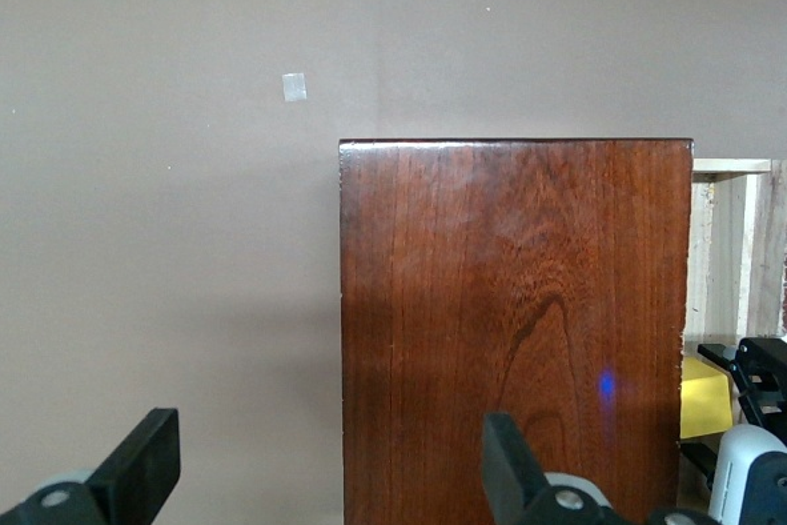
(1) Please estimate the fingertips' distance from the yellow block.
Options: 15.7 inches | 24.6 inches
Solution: 15.7 inches
